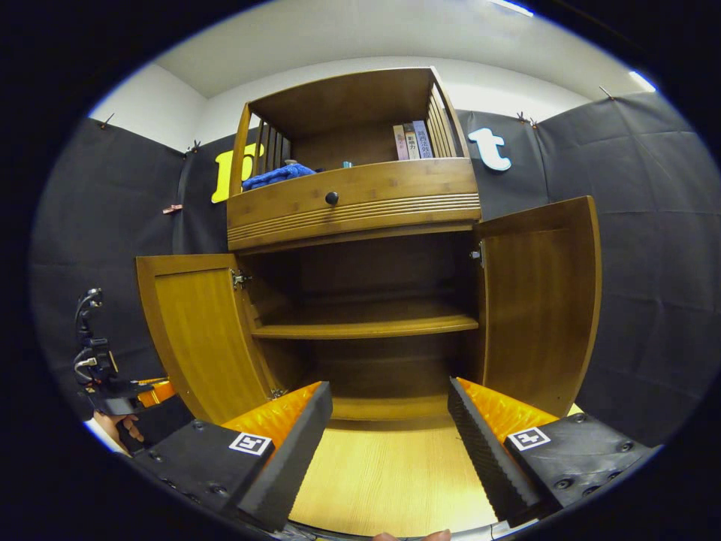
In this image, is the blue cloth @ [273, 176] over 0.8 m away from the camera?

No

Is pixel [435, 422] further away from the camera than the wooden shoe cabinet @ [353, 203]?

Yes

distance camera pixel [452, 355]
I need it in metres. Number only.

0.834

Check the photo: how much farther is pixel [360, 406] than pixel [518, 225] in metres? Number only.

0.310

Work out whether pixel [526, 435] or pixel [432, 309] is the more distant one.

pixel [432, 309]

